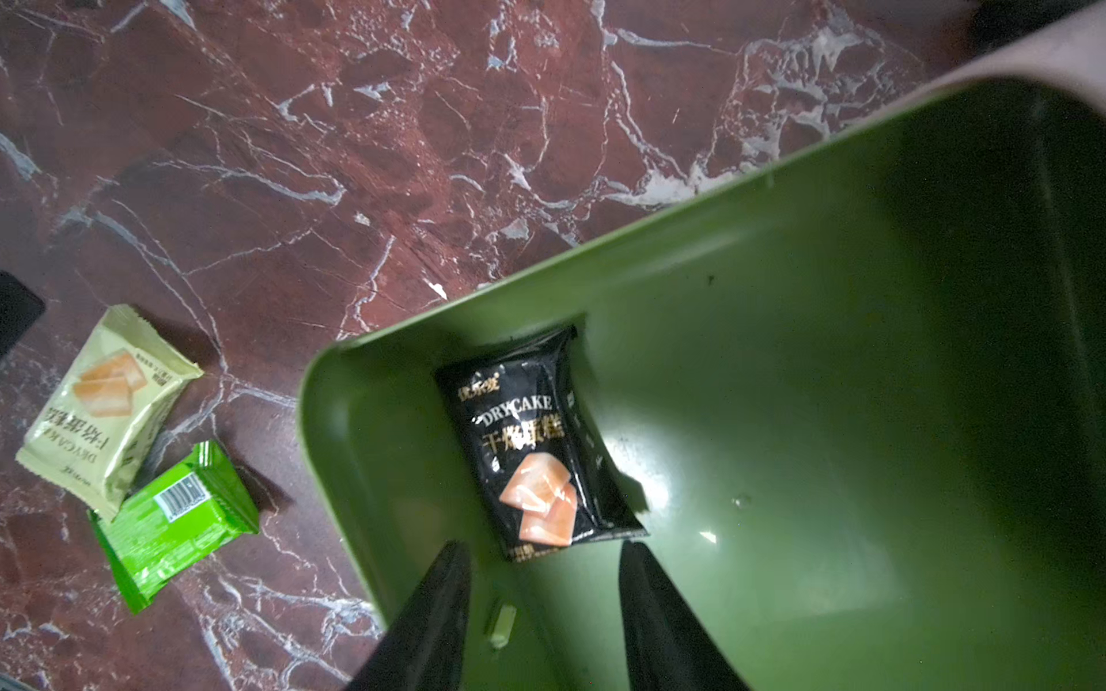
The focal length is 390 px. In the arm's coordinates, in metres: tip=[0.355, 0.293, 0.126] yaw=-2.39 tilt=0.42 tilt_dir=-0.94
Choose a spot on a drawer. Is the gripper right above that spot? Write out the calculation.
Drawer: pixel (837, 359)
Spot straight below the gripper: (540, 494)
Offset right in the image ≈ 0.095 m
Offset up in the image ≈ 0.044 m
Image right, in the arm's axes = (cos(yaw), sin(yaw)) = (cos(-2.39), sin(-2.39)) = (-0.731, -0.683)
Image up, in the arm's axes = (-sin(yaw), cos(yaw)) = (0.683, -0.731)
Move = offset right × image right + offset up × image up = 0.095 × (-0.731, -0.683) + 0.044 × (0.683, -0.731) = (-0.039, -0.097) m
New position = tip + move = (0.355, 0.293) + (-0.039, -0.097) = (0.316, 0.196) m
Distance to move = √((-0.039)² + (-0.097)²) = 0.105 m
Lined up (within 0.02 m)? 0.105 ≥ 0.02, so no
